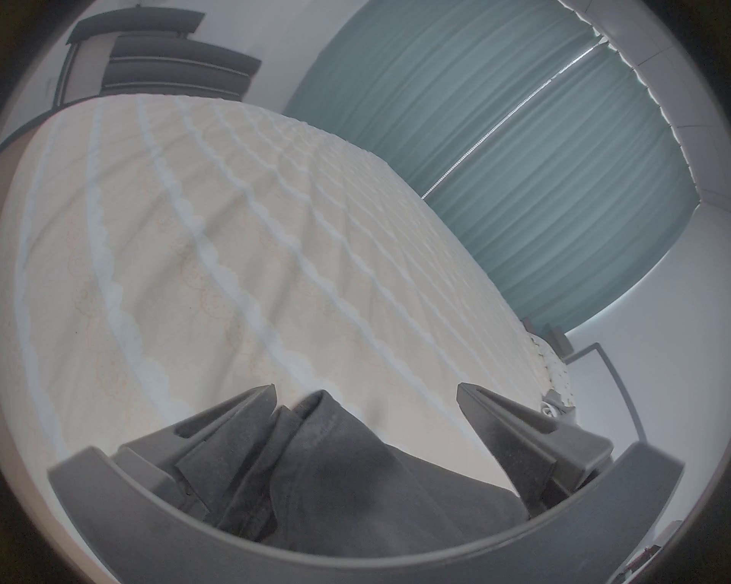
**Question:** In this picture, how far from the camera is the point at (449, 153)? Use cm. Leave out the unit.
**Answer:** 115.1

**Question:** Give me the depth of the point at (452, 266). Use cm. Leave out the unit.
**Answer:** 57.8

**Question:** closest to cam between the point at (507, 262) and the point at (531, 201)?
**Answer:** point at (531, 201)

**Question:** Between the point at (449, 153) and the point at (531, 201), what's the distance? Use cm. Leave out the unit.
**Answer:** 68.3

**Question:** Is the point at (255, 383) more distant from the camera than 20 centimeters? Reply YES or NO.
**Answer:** NO

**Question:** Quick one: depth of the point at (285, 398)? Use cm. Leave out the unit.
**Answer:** 11.4

